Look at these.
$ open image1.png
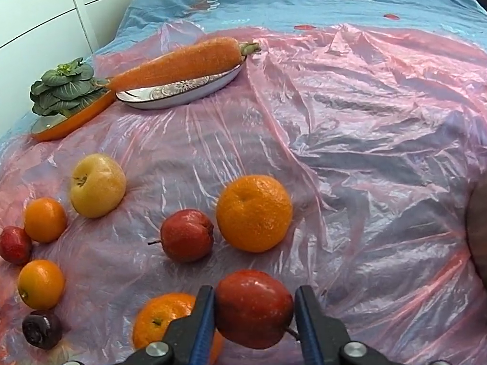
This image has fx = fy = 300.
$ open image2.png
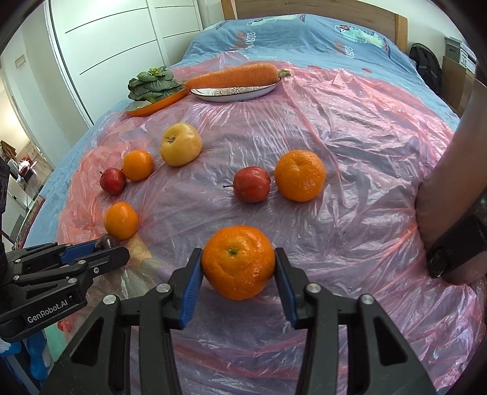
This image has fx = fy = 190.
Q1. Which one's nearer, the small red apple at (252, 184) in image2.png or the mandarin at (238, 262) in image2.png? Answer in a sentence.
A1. The mandarin is nearer the lens.

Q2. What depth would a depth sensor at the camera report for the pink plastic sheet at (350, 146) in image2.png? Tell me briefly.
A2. 6.7 inches.

